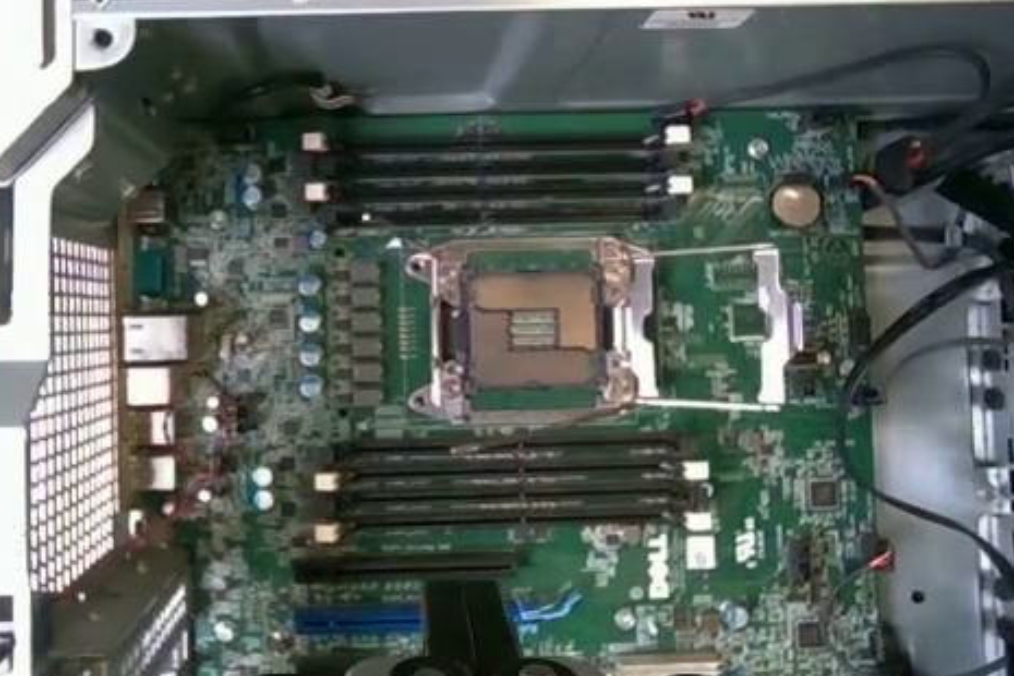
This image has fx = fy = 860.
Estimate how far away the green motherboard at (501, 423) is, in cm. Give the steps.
Physical size ~ 27.5 cm
Edge pixels: (174, 427), (831, 420)
Apparent size = sqrt((831 - 174)**2 + (427 - 420)**2) = 657 px
Distance = focal length * physical size / apparent size = 860 * 27.5 / 657 = 36.0 cm
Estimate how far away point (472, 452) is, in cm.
35.6
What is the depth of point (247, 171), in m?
0.35
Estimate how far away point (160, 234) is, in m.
0.36
